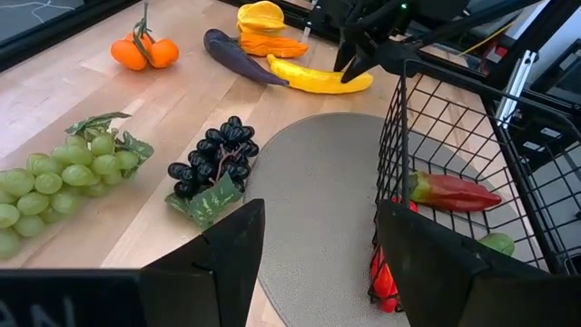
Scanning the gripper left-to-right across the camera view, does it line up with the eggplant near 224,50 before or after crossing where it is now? Before.
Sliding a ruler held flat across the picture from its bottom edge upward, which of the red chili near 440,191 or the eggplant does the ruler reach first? The red chili.
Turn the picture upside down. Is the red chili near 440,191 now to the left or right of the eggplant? Left.
